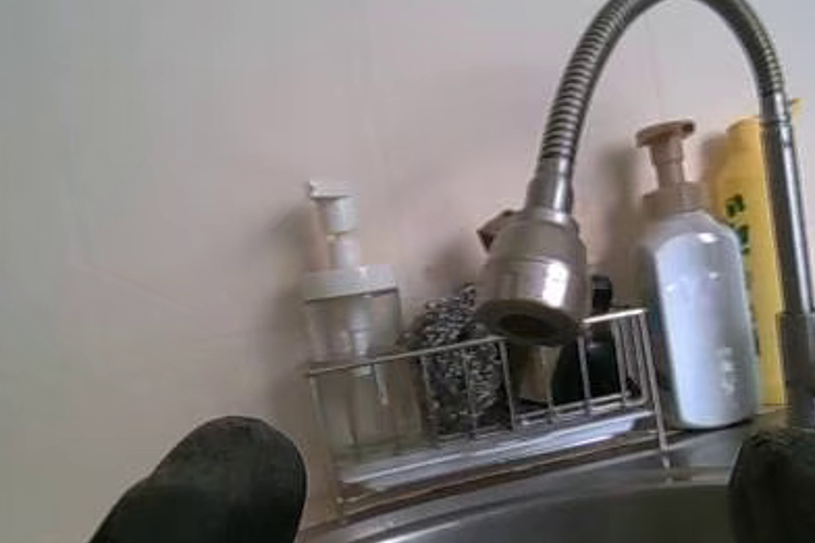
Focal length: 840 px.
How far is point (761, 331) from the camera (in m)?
0.541
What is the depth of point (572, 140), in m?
0.322
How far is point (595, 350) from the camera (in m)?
0.500
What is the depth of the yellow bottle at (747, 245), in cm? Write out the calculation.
Actual span ≈ 18.4 cm
Opposite edges: (732, 126), (769, 404)
Span in the image = sqrt((769 - 732)^2 + (404 - 126)^2) = 280 px
Distance = focal length * actual span / span in the image = 840 * 18.4 / 280 = 55.2 cm
